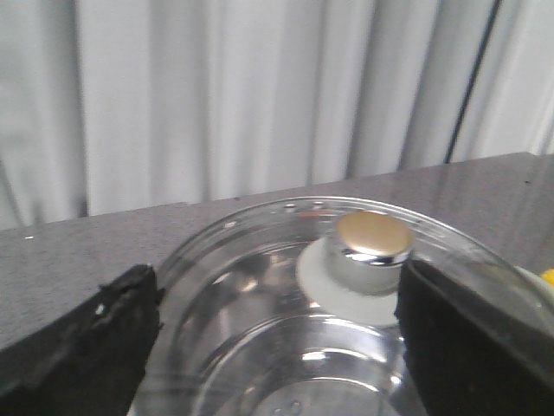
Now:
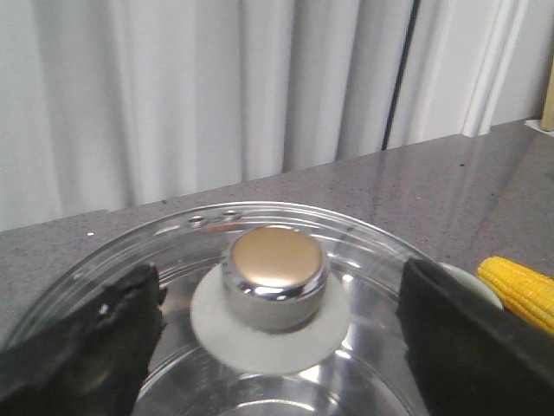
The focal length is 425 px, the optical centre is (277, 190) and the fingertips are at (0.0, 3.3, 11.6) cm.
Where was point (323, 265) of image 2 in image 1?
[411, 244]
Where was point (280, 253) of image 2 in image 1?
[376, 231]
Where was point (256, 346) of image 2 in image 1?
[352, 302]
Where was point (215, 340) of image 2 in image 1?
[319, 295]
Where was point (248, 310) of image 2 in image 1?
[349, 273]
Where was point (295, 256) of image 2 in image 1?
[388, 234]
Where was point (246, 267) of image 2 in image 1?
[350, 238]
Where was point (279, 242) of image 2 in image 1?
[375, 222]
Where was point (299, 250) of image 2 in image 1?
[392, 230]
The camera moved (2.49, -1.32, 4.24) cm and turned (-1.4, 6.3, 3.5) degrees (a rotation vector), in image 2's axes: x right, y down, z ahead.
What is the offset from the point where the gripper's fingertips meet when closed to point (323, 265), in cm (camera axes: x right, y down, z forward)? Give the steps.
In image 1: (411, 244)
Lens distortion: small
Corrected for the turn = (411, 244) rotated by (1.4, -6.3, -3.5) degrees = (364, 225)
Parallax in x = 364 − 323 = 41 px
Pixels from centre = 364 − 277 = 87 px
Depth = (focal length × move right − pixels from centre × move ahead) / parallax = (425 × 2.49 − 87 × 4.24) / 41 = (1058.25 − 368.88) / 41 = 689.37 / 41 = 16.8 cm
Right of the camera = (x − centre x) × depth / focal length = (323 − 277) × 16.8 / 425 = 1.8 cm
Down from the camera = (y − centre y) × depth / focal length = (265 − 190) × 16.8 / 425 = 3.0 cm
Offset = (right, down, depth) − fingertips = (1.8, 3.0, 16.8) − (0.0, 3.3, 11.6) = (1.8, -0.3, 5.2) cm
Is that point where the fingertips would close? no
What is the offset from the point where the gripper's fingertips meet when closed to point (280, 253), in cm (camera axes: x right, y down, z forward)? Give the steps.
In image 1: (376, 231)
Lens distortion: small
Corrected for the turn = (376, 231) rotated by (1.4, -6.3, -3.5) degrees = (330, 215)
Parallax in x = 330 − 280 = 50 px
Pixels from centre = 330 − 277 = 53 px
Depth = (focal length × move right − pixels from centre × move ahead) / parallax = (425 × 2.49 − 53 × 4.24) / 50 = (1058.25 − 224.72) / 50 = 833.53 / 50 = 16.7 cm
Right of the camera = (x − centre x) × depth / focal length = (280 − 277) × 16.7 / 425 = 0.1 cm
Down from the camera = (y − centre y) × depth / focal length = (253 − 190) × 16.7 / 425 = 2.5 cm
Offset = (right, down, depth) − fingertips = (0.1, 2.5, 16.7) − (0.0, 3.3, 11.6) = (0.1, -0.8, 5.1) cm
Is that point where the fingertips would close? no
